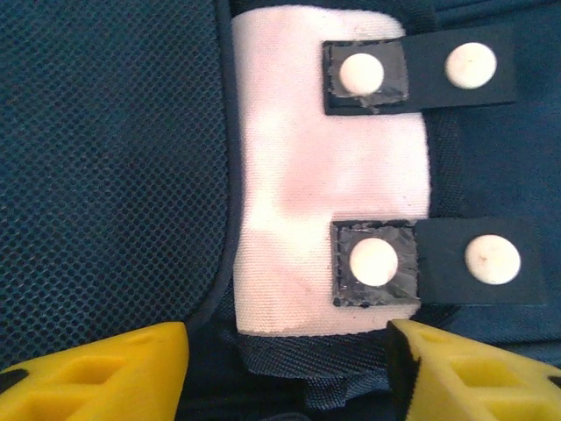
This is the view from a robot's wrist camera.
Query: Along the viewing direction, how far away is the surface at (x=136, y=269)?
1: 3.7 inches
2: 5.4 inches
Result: 1
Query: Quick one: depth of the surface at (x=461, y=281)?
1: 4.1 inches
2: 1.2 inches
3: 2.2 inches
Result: 1
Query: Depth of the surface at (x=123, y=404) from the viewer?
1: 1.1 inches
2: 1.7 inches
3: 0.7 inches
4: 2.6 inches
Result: 4
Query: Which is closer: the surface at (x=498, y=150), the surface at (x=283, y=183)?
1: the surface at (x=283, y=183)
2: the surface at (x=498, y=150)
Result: 1
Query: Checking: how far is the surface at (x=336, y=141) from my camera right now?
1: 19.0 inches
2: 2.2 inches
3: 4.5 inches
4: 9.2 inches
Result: 3
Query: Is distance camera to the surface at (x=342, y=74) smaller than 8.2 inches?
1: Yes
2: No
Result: 1
